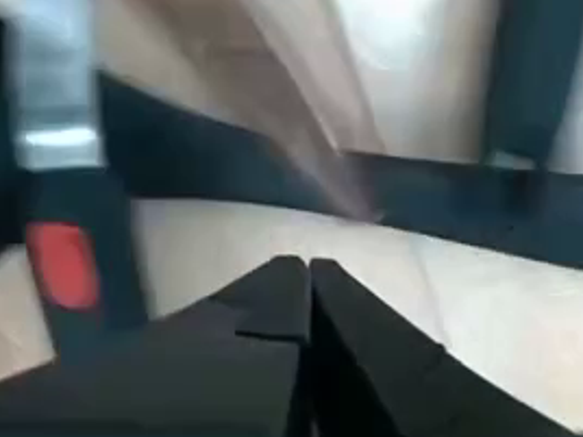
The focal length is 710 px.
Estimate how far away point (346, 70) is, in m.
0.169
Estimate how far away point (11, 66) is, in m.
0.145
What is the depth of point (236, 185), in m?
0.166
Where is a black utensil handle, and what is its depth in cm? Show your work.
Location: (83, 251)
Edges: (32, 266), (135, 249)
Apparent size = √((135 - 32)² + (266 - 249)²) = 104 px
Physical size ≈ 2.2 cm
Distance = focal length · physical size / apparent size = 710 · 2.2 / 104 = 15.0 cm
